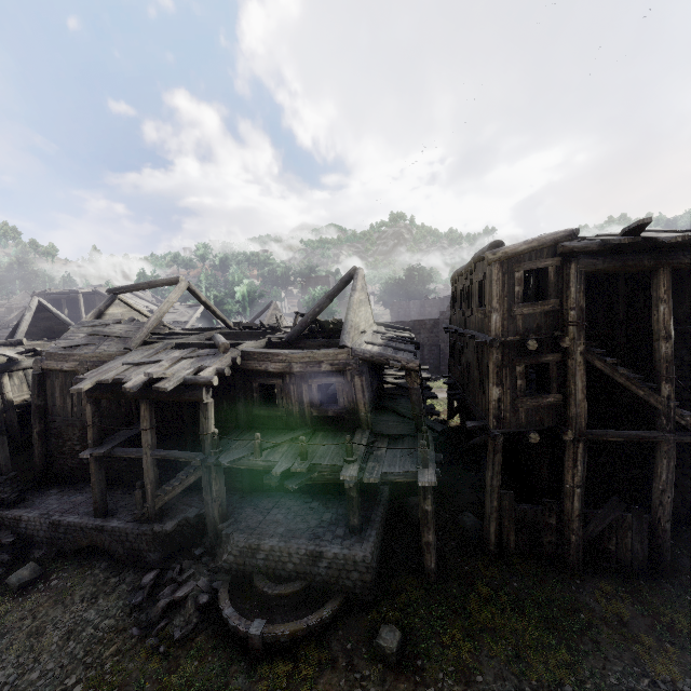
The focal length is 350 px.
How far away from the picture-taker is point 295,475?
35.1ft

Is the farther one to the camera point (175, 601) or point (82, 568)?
point (82, 568)

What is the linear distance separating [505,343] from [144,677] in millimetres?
13242

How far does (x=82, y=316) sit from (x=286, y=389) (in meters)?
40.2

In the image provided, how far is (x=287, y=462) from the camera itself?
35.4ft

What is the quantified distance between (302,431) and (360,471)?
307 cm

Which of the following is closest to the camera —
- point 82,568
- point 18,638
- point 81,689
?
point 81,689

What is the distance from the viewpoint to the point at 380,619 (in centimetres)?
948

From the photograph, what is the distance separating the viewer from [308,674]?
8.38 meters

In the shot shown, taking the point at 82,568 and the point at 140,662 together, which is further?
the point at 82,568

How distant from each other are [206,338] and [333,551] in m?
14.1

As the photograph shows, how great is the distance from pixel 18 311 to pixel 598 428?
6399 centimetres

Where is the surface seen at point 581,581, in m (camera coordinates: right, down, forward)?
(6.91, 6.91, 10.12)

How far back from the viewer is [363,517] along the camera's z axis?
1167cm

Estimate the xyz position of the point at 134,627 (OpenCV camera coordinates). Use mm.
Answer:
(-6033, 8070, 9875)

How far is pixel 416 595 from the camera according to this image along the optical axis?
988 centimetres

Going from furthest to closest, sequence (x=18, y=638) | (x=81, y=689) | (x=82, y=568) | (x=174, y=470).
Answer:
(x=174, y=470) → (x=82, y=568) → (x=18, y=638) → (x=81, y=689)

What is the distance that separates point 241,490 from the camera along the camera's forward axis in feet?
45.7

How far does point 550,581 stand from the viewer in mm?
10195

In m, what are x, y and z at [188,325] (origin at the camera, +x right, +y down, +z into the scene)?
(-17.89, -2.27, 39.34)

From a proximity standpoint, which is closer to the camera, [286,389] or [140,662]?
[140,662]

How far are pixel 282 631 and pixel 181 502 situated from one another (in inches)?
262

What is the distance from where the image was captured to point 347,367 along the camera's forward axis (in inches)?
490
